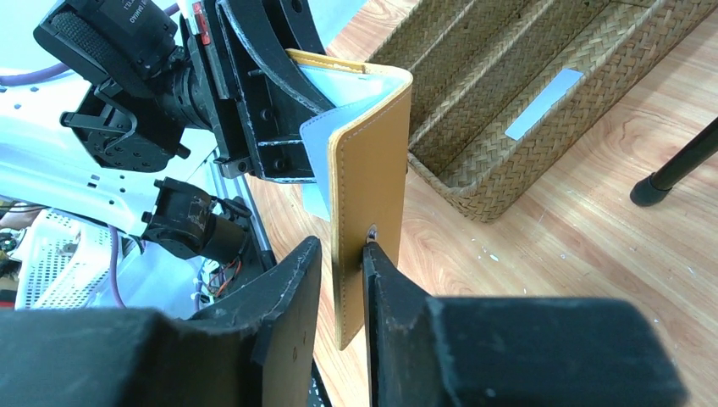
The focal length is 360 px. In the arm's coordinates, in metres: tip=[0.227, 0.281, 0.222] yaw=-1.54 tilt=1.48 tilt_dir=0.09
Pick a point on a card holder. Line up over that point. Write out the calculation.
Card holder: pixel (355, 137)
Going straight down, the gripper lands at: (497, 340)
Offset right in the picture: about 0.031 m, after correcting for the viewing angle (in raw pixels, the point is left of the landing spot)
Offset up in the picture: about 0.014 m
Picture right, in the arm's axes = (cos(yaw), sin(yaw)) = (cos(-1.54), sin(-1.54)) = (0.031, -1.000)
Picture up, in the arm's axes = (-sin(yaw), cos(yaw)) = (1.000, 0.031)
Move = offset right * picture right + offset up * picture up = 0.031 * (0.031, -1.000) + 0.014 * (1.000, 0.031) = (0.015, -0.031) m
Target = tip + move = (0.227, 0.281) + (0.015, -0.031) = (0.242, 0.250) m
Length of the move = sqrt(0.015^2 + (-0.031)^2) = 0.034 m
Lined up to begin with (within 0.02 m)? 0.034 >= 0.02, so no
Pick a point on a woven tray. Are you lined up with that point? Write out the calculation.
Woven tray: pixel (484, 50)
Going straight down, the gripper lands at: (497, 340)
Offset right in the picture: about 0.059 m, after correcting for the viewing angle (in raw pixels, the point is left of the landing spot)
Offset up in the picture: about 0.316 m
Picture right, in the arm's axes = (cos(yaw), sin(yaw)) = (cos(-1.54), sin(-1.54)) = (0.031, -1.000)
Picture up, in the arm's axes = (-sin(yaw), cos(yaw)) = (1.000, 0.031)
Move = offset right * picture right + offset up * picture up = 0.059 * (0.031, -1.000) + 0.316 * (1.000, 0.031) = (0.318, -0.049) m
Target = tip + move = (0.227, 0.281) + (0.318, -0.049) = (0.545, 0.232) m
Length of the move = sqrt(0.318^2 + (-0.049)^2) = 0.322 m
Lined up (within 0.02 m)? 0.322 >= 0.02, so no
